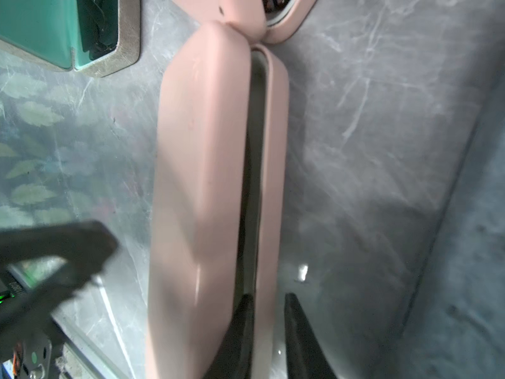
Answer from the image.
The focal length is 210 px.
**Looking at the image, how far left or right of the fingertips is the case @ <225, 86>?**
left by 13 millimetres

**Tell me how much farther the gripper must advance to line up with the case @ <225, 86>.**
20 millimetres

